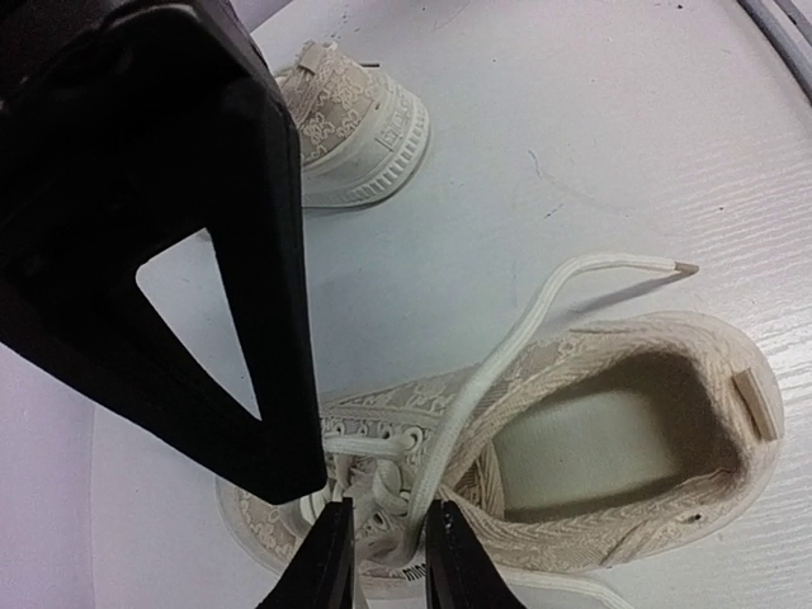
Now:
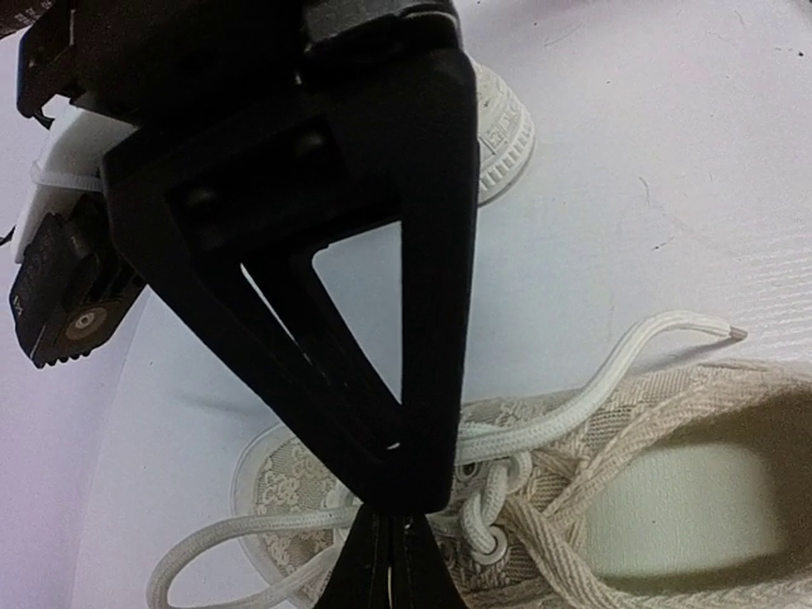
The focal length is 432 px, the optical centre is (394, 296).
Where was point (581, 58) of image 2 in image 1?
[468, 39]
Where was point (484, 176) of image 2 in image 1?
[385, 172]
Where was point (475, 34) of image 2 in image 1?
[366, 26]
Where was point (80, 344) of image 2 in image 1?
moved
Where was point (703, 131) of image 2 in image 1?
[586, 97]
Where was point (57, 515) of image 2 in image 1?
[65, 557]
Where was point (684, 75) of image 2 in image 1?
[566, 43]
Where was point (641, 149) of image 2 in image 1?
[528, 122]
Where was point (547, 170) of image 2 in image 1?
[444, 155]
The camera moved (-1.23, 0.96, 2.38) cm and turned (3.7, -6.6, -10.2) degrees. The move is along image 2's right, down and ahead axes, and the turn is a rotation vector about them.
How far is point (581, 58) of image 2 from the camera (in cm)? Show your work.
Same point in image 1: (468, 39)
Lens distortion: too large to triangulate
Depth ≈ 23.0 cm
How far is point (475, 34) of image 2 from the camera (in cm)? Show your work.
Same point in image 1: (366, 26)
Lens distortion: too large to triangulate
Depth ≈ 31.4 cm
